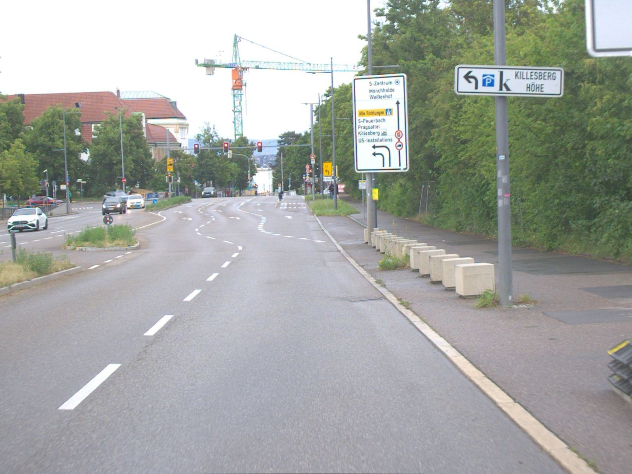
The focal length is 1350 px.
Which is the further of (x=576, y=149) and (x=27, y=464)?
(x=576, y=149)

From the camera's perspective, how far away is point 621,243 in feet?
88.9

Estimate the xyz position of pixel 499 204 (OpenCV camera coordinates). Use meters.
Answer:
(6.02, -1.05, 44.49)

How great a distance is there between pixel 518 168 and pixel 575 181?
3966 mm

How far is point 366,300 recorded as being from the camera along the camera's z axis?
22562 millimetres

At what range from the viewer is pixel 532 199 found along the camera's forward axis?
38.2 meters

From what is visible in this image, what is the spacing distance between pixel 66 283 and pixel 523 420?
18.2 meters

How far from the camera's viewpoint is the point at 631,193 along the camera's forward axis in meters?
28.6

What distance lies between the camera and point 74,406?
10.6 m

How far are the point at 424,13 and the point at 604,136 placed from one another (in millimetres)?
35287

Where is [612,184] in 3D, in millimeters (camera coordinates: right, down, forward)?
(6216, -1087, 28394)

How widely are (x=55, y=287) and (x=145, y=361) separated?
12217 millimetres

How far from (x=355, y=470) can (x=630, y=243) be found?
65.6 ft

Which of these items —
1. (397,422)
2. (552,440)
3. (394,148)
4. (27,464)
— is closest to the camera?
(27,464)

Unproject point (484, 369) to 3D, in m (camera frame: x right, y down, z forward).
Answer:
(1.57, 1.22, 12.60)

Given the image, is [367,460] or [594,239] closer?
[367,460]

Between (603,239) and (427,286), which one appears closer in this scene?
(427,286)

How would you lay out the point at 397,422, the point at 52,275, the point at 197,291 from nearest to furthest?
1. the point at 397,422
2. the point at 197,291
3. the point at 52,275

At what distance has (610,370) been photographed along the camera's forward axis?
39.9ft

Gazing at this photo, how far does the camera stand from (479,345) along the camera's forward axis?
1456cm

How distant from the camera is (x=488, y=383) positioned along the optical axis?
11.7 m

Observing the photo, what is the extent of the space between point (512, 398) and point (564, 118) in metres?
21.0

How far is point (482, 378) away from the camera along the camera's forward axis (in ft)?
39.7
